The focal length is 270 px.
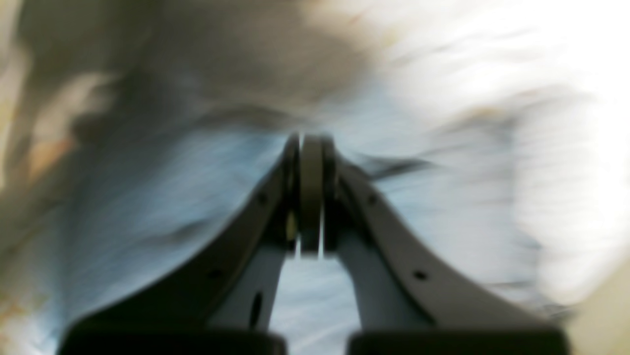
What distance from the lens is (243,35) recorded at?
0.119 meters

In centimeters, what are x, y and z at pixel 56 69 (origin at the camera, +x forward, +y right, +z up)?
(10.5, -10.2, 4.3)

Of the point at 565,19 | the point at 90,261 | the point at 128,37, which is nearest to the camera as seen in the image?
the point at 128,37

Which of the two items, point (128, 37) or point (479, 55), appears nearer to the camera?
point (128, 37)

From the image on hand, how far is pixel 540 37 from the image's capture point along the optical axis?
6.49 inches

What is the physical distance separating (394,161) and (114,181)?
156 millimetres

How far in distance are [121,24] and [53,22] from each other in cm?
2.2

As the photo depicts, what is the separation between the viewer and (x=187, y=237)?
0.472ft

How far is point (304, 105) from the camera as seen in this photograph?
0.142 metres

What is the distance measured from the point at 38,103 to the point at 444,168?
0.225 meters

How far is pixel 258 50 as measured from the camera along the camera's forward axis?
0.405 feet

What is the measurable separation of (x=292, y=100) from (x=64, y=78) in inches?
3.72

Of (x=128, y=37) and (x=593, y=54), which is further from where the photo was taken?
(x=593, y=54)

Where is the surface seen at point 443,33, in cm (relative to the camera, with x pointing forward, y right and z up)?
(14.3, 6.8, 7.7)

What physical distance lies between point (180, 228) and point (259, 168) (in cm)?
5.2

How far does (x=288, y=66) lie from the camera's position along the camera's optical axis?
0.428 ft

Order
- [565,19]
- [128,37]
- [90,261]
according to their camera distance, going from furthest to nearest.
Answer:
1. [565,19]
2. [90,261]
3. [128,37]

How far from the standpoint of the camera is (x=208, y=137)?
0.428ft

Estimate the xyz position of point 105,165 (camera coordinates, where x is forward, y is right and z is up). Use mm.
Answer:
(126, -98, 6)

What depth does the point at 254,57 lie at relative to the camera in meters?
0.124

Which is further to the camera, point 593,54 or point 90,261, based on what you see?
point 593,54

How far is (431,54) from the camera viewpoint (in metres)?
0.148
